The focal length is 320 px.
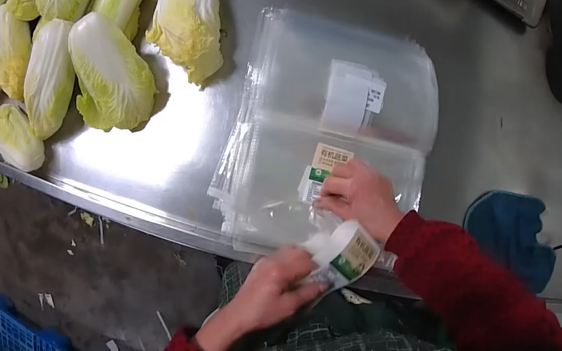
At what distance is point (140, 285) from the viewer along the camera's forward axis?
3.944 feet

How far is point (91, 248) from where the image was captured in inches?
46.73

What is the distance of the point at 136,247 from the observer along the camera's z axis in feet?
3.936

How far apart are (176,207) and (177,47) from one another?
23.6cm

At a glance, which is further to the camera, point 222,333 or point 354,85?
point 354,85

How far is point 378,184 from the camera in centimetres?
38.8

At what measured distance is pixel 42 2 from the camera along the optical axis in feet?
1.090

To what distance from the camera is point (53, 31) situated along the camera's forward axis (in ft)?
1.148

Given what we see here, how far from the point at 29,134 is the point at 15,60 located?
142 millimetres

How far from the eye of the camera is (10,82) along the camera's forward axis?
39.1 cm

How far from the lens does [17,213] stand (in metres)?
1.171

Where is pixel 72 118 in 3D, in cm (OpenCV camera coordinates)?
(-37.3, -10.4, 47.1)

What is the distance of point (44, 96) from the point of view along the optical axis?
37.4 centimetres

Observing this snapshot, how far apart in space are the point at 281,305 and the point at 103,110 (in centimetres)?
36.6

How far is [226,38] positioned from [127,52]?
163 millimetres

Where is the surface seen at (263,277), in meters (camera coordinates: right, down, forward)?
(-0.018, 0.111, 0.330)

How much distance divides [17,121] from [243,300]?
492 mm

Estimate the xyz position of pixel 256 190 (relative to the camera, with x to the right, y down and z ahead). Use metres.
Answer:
(-0.035, 0.022, 0.449)

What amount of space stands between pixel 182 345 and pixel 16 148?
0.426 m

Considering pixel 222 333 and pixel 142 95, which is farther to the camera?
pixel 142 95
